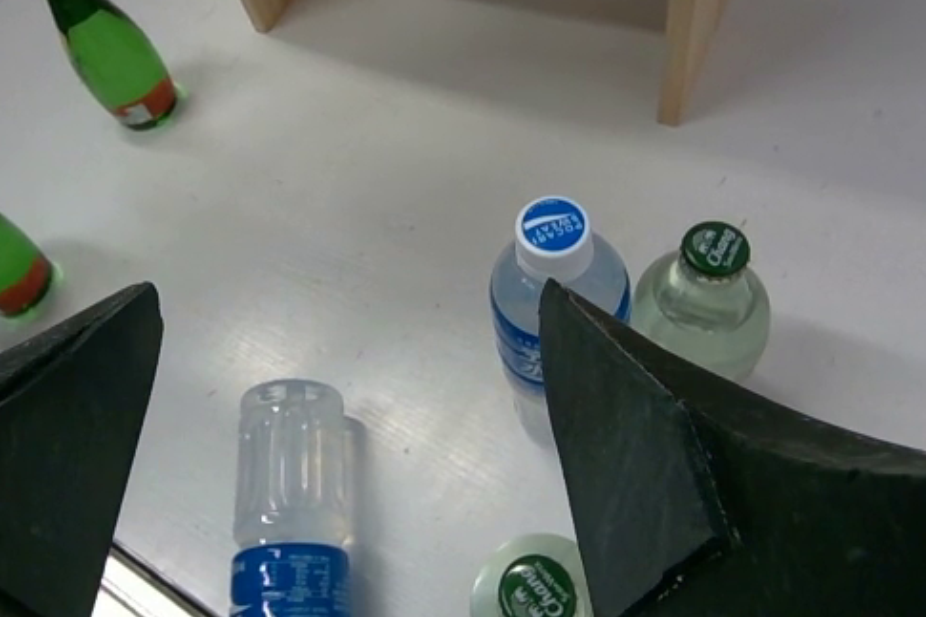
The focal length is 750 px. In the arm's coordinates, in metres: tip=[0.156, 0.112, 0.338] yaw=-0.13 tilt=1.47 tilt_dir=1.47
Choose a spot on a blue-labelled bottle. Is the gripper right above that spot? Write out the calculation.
Blue-labelled bottle: at (291, 509)
Going straight down, the gripper lands at: (521, 567)
Gap right in the image ≈ -0.121 m
Gap up in the image ≈ 0.028 m
Image right, in the arm's axes = (cos(yaw), sin(yaw)) = (cos(-0.13), sin(-0.13)) = (0.992, -0.130)
Image up, in the arm's axes = (-sin(yaw), cos(yaw)) = (0.130, 0.992)
Move = gap right · image right + gap up · image up = -0.121 · (0.992, -0.130) + 0.028 · (0.130, 0.992) = (-0.116, 0.044) m
Goal = tip + move = (0.156, 0.112) + (-0.116, 0.044) = (0.040, 0.156) m
Distance to move = √((-0.116)² + 0.044²) = 0.124 m
Lined up (within 0.02 m)? 0.124 ≥ 0.02, so no
